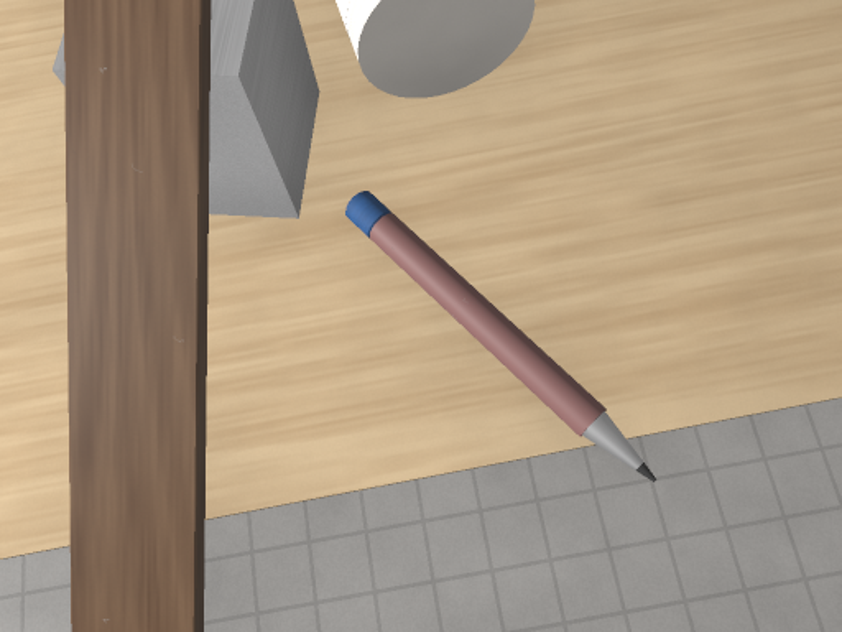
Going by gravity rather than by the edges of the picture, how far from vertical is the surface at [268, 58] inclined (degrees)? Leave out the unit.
0

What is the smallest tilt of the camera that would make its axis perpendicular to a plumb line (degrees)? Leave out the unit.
68

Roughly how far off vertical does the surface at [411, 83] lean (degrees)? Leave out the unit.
0

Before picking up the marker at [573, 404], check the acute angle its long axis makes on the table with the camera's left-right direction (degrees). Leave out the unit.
47

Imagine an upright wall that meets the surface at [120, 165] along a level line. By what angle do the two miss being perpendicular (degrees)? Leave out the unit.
29

